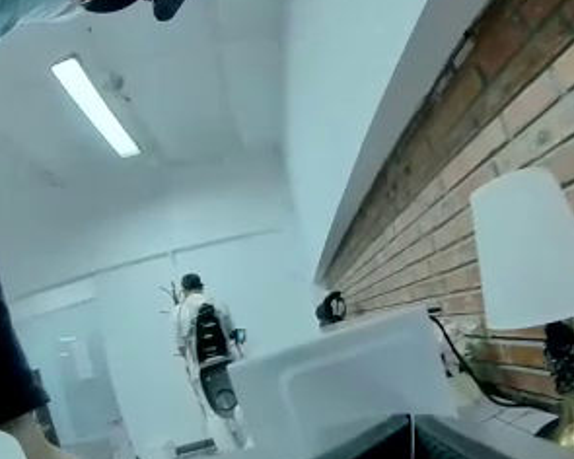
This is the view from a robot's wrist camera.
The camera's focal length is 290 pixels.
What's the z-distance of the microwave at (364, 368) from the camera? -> Around 15 inches.
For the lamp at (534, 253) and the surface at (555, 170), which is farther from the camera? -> The surface at (555, 170).
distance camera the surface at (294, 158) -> Around 96 inches.
